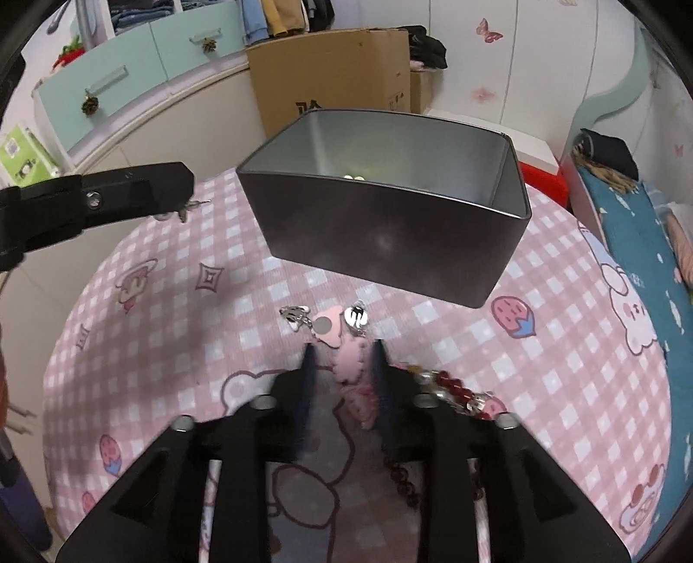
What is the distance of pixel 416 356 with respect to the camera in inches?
5.14

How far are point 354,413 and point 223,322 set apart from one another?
9.5cm

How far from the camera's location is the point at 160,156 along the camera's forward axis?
54.1 cm

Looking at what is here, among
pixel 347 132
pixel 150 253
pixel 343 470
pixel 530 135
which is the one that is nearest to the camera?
pixel 343 470

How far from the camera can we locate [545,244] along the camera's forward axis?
16.0cm

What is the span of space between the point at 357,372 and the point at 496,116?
1.470 meters

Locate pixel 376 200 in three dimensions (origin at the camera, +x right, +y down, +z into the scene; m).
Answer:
(0.015, -0.037, 0.107)

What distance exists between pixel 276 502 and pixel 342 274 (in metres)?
0.134

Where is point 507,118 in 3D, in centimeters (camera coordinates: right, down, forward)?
(83.9, -85.5, 95.5)

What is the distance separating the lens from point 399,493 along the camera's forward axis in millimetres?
93

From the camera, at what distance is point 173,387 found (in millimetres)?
131

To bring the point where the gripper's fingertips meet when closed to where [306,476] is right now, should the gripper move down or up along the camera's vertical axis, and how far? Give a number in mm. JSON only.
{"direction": "down", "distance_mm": 51}

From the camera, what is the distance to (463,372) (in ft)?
0.400

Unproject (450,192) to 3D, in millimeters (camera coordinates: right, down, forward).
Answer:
(84, -74, 186)

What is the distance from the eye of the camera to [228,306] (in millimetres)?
160

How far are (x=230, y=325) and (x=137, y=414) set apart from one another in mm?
92

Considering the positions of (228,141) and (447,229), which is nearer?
(447,229)

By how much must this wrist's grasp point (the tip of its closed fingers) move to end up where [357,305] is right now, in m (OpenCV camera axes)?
(0.008, -0.027, 0.021)

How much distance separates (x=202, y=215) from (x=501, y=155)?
0.818ft

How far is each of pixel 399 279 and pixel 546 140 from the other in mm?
1484

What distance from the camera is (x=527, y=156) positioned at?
2.688 feet

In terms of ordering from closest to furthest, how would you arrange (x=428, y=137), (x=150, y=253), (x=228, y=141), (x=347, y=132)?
(x=428, y=137) < (x=347, y=132) < (x=150, y=253) < (x=228, y=141)

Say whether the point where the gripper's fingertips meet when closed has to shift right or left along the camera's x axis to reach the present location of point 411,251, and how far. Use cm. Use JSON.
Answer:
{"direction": "right", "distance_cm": 3.2}

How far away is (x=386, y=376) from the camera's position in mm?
92

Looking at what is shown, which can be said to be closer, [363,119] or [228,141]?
[363,119]

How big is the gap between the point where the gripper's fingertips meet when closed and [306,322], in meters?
0.032

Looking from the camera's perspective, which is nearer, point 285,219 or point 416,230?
point 416,230
